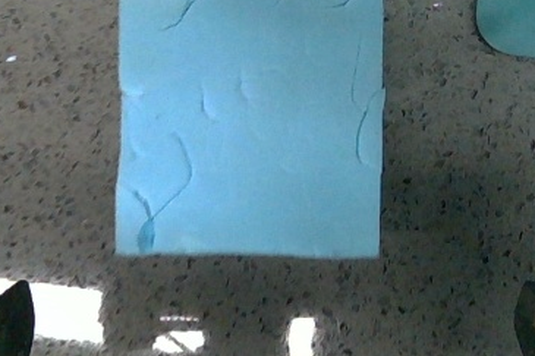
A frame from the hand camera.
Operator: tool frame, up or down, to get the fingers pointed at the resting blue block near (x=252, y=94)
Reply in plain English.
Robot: In the gripper frame, pointing straight at the resting blue block near (x=252, y=94) requires the gripper to move up.
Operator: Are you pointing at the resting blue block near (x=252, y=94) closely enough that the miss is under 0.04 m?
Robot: yes
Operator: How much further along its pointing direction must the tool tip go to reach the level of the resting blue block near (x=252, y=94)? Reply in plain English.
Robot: Projected onto the approach axis, the distance from the fingertips to the resting blue block near (x=252, y=94) comes to 3.8 cm.
